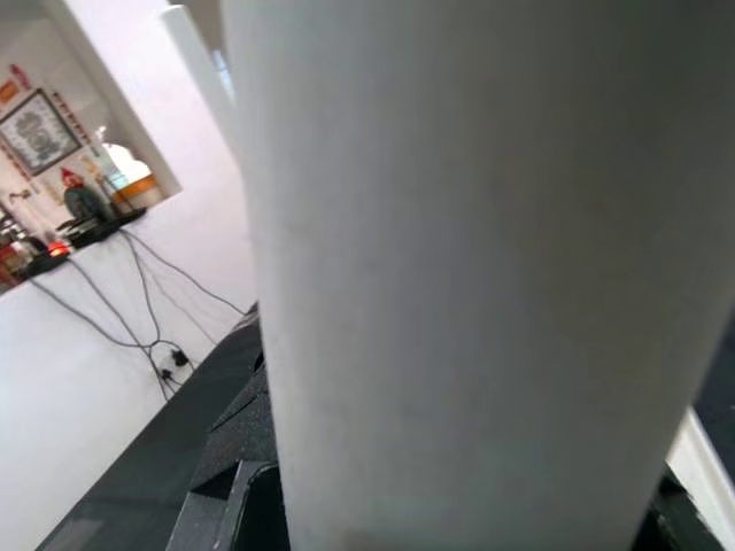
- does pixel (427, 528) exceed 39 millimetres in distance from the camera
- yes
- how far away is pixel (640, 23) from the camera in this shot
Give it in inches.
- Roughly 1.4 inches from the viewpoint.
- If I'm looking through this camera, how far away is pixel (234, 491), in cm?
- Pixel (234, 491) sits about 6.0 centimetres away.
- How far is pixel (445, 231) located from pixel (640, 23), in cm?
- It's about 2.1 centimetres.
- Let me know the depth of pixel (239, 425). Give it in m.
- About 0.071 metres from the camera.
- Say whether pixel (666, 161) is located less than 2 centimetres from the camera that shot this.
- no
